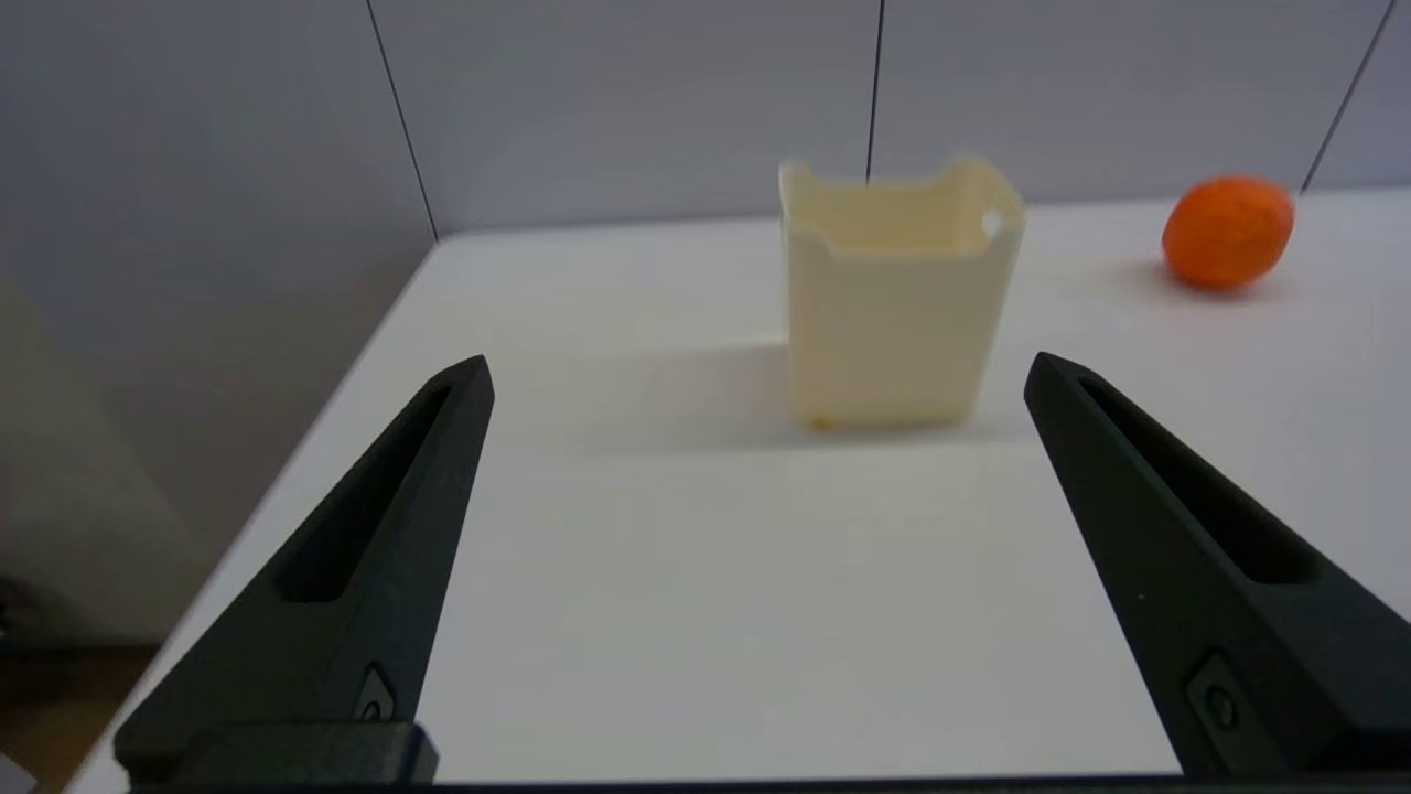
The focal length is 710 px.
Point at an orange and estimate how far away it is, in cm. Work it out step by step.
Position in the image: (1231, 218)
Edges: (1209, 288), (1246, 177)
Size in the image = √((1246 - 1209)² + (288 - 177)²) = 117 px
Actual size ≈ 7.6 cm
Depth = focal length · actual size / size in the image = 710 · 7.6 / 117 = 46.1 cm
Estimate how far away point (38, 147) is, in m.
0.603
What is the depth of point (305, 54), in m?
0.562
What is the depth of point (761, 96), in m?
0.595
